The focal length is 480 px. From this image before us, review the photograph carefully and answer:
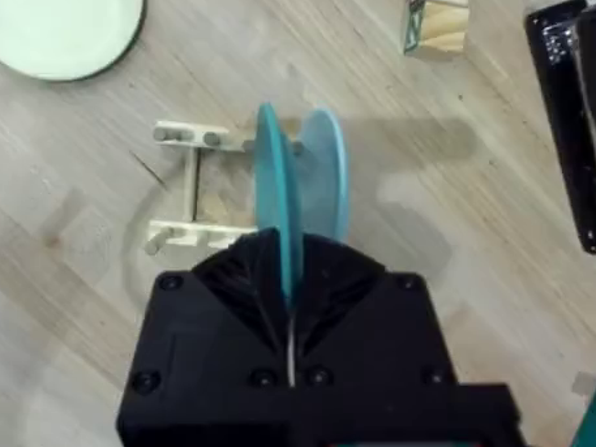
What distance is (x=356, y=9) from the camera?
32.7cm

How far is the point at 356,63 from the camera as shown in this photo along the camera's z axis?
1.092ft

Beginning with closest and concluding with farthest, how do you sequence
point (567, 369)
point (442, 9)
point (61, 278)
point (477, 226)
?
point (442, 9), point (61, 278), point (477, 226), point (567, 369)

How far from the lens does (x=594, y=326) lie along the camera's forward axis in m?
0.38

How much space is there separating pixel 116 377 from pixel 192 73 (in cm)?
22.7

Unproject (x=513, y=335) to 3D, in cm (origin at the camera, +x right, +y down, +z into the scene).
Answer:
(16.7, 8.7, 37.7)

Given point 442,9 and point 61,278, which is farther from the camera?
point 61,278

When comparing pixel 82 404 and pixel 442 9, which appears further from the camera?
pixel 82 404

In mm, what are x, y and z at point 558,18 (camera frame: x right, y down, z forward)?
(178, -140, 327)

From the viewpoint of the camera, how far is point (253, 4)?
0.32 metres

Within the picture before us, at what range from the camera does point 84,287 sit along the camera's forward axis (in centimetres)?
33.9

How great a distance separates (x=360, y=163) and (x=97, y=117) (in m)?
0.19

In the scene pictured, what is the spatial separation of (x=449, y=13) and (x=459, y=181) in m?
0.12

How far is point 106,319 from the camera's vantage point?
0.34 metres

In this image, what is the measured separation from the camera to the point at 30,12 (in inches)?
11.93

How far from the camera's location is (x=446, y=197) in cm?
35.4

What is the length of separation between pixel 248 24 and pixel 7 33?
0.516 ft
